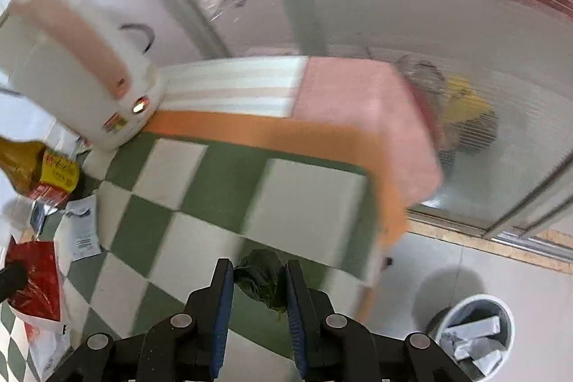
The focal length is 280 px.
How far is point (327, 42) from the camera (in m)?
0.365
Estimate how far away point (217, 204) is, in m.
0.232
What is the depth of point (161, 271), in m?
0.231
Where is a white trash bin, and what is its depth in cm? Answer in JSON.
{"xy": [473, 334], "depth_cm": 52.0}
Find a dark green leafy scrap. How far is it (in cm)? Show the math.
Pixel: (262, 280)
Opposite edges: (260, 247), (260, 302)
Size in the image = 302 − 247 = 55 px
Real size ≈ 2.6 cm
Depth = focal length × real size ÷ size in the image = 280 × 2.6 ÷ 55 = 13.2 cm
